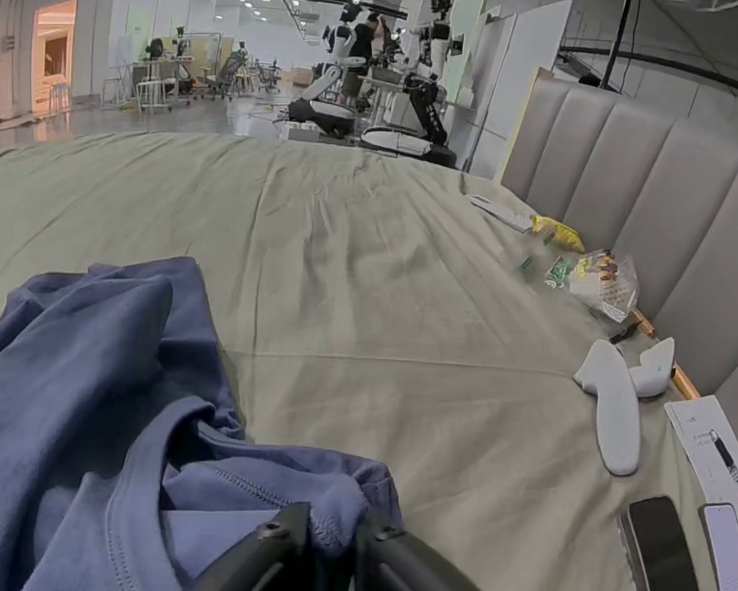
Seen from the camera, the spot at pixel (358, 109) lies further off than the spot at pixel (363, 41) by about 84 cm.
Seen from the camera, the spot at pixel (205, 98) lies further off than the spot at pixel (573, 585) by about 516 cm.
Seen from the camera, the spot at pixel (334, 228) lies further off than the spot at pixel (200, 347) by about 22 cm.
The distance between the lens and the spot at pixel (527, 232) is 63 cm.
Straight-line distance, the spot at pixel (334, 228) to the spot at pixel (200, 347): 25 cm.
